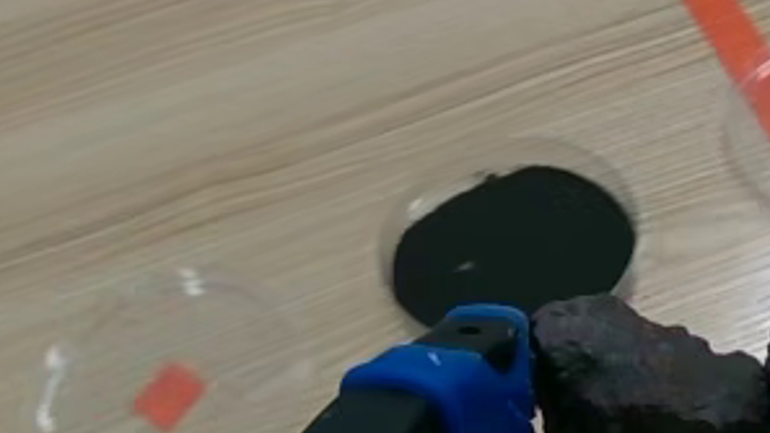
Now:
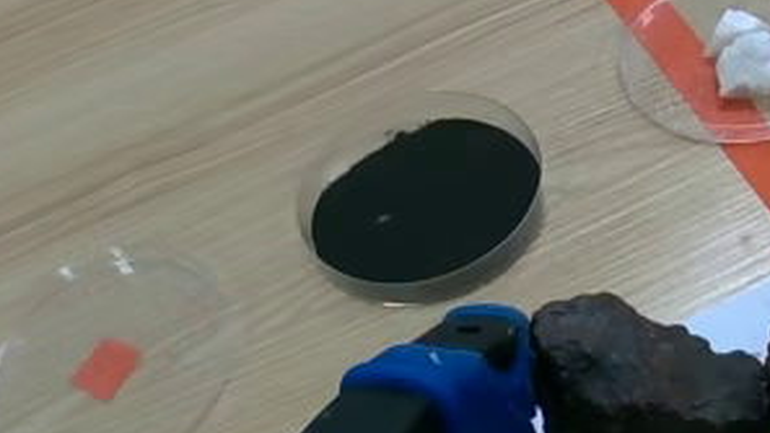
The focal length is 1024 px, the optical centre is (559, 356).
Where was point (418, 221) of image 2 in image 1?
[503, 274]
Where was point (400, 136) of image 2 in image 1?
[490, 178]
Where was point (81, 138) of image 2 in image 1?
[161, 144]
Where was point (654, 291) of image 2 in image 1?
hidden
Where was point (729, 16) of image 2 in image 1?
out of view
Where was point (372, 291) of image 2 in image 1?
hidden
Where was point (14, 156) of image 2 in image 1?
[91, 156]
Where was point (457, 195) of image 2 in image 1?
[546, 250]
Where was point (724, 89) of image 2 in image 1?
out of view
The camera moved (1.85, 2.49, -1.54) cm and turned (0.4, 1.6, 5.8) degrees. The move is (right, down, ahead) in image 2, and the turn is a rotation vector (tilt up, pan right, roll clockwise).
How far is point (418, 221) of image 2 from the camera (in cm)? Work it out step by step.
Same point in image 1: (503, 274)
Lens distortion: small
Without the rotation = (503, 274) rotated by (-0.4, -1.6, -5.8) degrees = (467, 289)
Disparity in y = 289 - 221 = 68 px
Pixels from centre = 289 - 356 = -67 px
Depth = (focal length * move down - pixels from centre * move ahead) / disparity = (1024 * 2.49 - (-67) * (-1.54)) / 68 = (2549.76 - 103.18) / 68 = 2446.58 / 68 = 36.0 cm
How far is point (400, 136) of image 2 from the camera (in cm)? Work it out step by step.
Same point in image 1: (490, 178)
Lens distortion: small
Without the rotation = (490, 178) rotated by (-0.4, -1.6, -5.8) degrees = (444, 194)
Disparity in y = 194 - 136 = 58 px
Pixels from centre = 194 - 356 = -162 px
Depth = (focal length * move down - pixels from centre * move ahead) / disparity = (1024 * 2.49 - (-162) * (-1.54)) / 58 = (2549.76 - 249.48) / 58 = 2300.28 / 58 = 39.7 cm
